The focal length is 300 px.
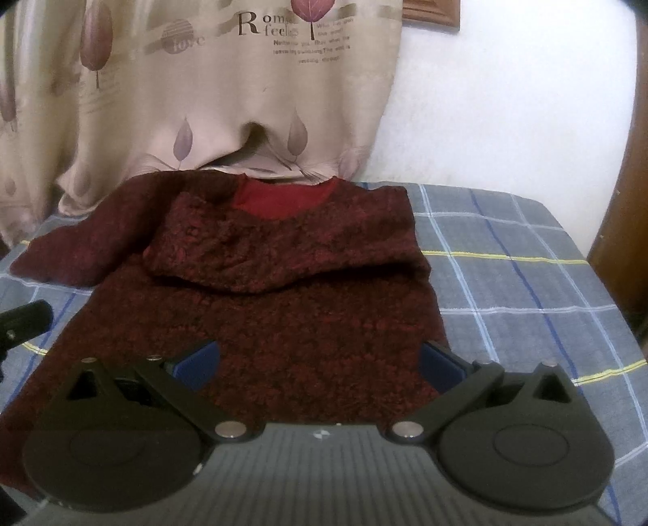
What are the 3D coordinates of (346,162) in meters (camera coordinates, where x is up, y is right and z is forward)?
(0.179, 0.048, 0.482)

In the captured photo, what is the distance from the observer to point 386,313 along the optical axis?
0.28 meters

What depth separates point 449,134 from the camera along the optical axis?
47.2cm

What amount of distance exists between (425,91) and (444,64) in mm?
65

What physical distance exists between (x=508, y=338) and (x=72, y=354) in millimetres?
457

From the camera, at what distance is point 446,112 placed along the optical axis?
449 millimetres

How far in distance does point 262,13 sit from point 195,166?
31.8cm

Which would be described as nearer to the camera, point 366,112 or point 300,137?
point 366,112

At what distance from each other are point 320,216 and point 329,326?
6.48 inches

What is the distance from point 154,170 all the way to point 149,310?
1.224 ft

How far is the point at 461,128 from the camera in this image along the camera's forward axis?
1.510 feet

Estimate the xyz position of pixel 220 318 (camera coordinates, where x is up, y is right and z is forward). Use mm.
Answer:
(-48, -93, 276)

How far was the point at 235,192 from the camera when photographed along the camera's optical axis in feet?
1.49

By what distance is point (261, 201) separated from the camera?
462mm

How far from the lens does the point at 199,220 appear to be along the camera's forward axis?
332mm

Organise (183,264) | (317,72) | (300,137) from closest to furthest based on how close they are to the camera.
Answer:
1. (183,264)
2. (317,72)
3. (300,137)

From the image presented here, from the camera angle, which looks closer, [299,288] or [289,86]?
[299,288]

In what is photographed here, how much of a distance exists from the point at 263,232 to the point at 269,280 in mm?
97

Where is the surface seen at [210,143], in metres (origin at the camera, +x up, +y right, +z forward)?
(0.237, -0.204, 0.512)

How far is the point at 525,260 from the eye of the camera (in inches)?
14.44

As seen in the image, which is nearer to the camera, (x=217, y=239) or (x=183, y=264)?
(x=183, y=264)

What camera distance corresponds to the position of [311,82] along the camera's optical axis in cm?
44.4

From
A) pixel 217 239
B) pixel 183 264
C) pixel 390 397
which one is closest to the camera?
pixel 390 397
